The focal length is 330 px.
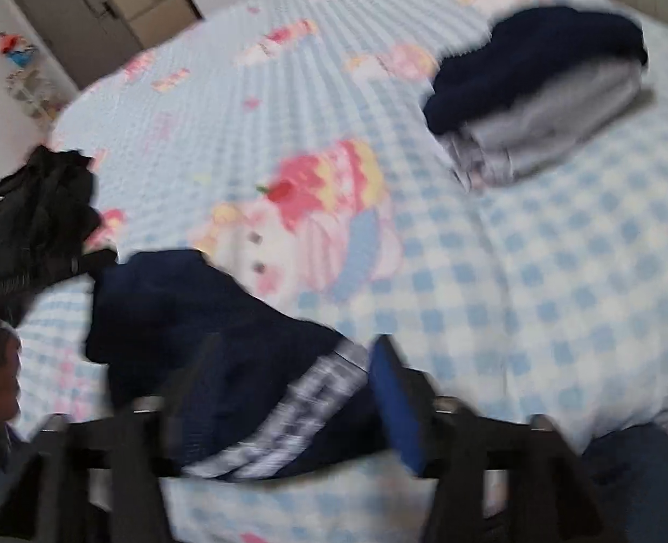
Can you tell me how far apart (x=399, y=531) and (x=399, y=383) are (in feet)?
0.44

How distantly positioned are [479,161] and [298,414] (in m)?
0.23

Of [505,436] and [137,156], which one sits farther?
[137,156]

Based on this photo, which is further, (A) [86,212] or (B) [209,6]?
(B) [209,6]

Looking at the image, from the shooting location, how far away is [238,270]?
29.2 cm

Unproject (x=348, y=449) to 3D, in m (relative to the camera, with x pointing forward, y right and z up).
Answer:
(0.177, 0.011, -0.106)

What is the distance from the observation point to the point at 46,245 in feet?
1.30

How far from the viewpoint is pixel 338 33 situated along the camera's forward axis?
55.4 cm

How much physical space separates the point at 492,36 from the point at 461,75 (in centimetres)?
5.8

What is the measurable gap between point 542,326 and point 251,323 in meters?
0.19

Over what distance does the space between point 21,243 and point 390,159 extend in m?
0.61

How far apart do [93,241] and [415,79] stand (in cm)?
52.8

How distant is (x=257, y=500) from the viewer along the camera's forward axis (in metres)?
0.17

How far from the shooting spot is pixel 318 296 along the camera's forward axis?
246mm

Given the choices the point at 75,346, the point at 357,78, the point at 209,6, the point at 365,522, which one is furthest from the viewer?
the point at 209,6

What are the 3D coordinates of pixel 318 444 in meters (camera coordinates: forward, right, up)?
(0.178, -0.007, -0.103)

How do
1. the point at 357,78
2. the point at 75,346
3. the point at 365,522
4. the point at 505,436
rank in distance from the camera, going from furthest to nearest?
the point at 357,78 > the point at 75,346 > the point at 365,522 > the point at 505,436

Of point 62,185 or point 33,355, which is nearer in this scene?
point 33,355

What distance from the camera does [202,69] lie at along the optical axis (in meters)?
0.68

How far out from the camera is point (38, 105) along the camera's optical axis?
1614 mm

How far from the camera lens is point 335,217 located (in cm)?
28.8

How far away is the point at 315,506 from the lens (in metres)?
0.17

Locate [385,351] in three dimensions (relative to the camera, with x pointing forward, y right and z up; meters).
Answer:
(0.108, 0.017, -0.027)
